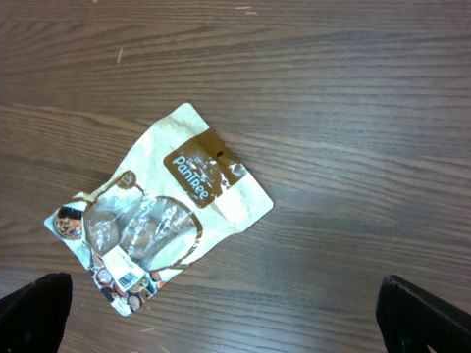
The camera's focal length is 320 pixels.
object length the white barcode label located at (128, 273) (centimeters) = 5
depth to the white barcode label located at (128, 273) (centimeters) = 37
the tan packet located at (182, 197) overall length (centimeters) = 22
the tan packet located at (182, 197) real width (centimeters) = 14
